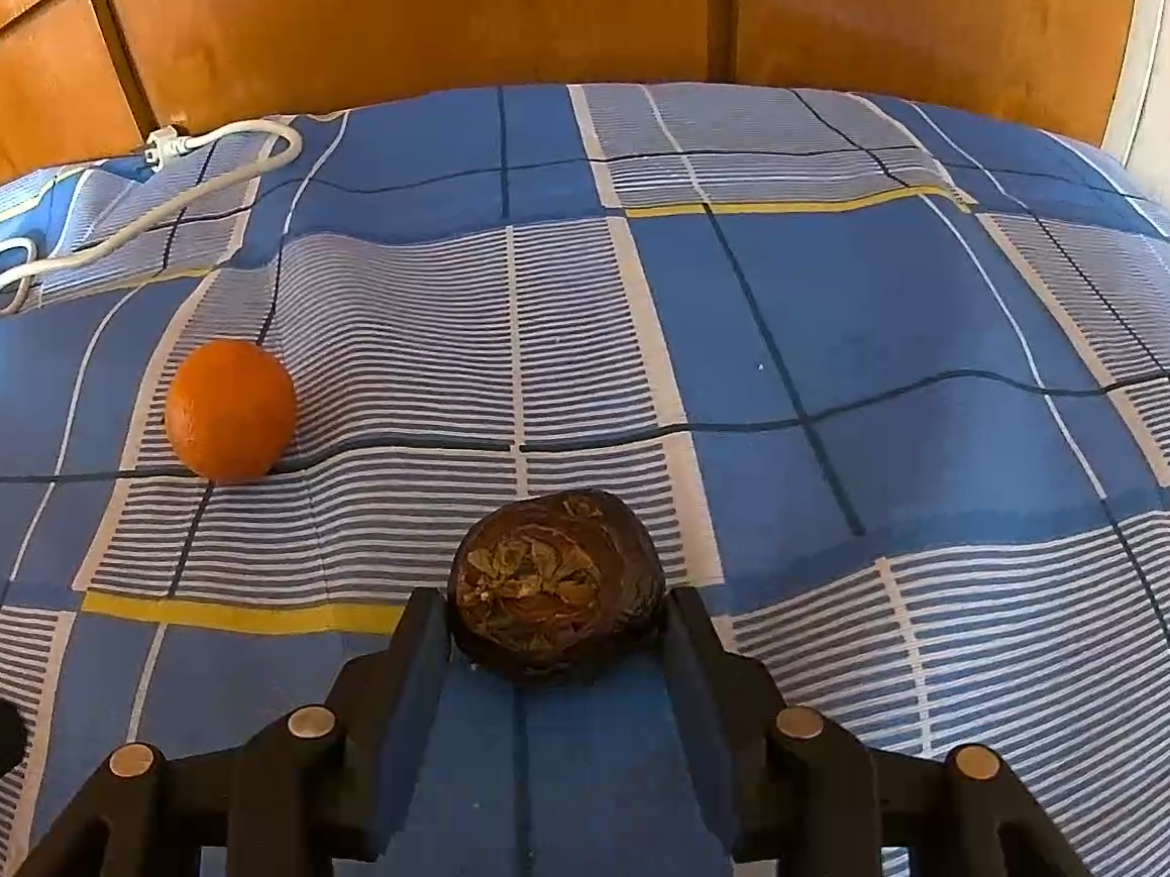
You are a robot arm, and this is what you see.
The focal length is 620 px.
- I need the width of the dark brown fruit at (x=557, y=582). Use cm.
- 4.0 cm, roughly.
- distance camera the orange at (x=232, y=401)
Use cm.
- The camera is 14.4 cm from the orange at (x=232, y=401).
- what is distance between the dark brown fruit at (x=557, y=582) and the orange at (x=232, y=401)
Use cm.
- I get 9.7 cm.
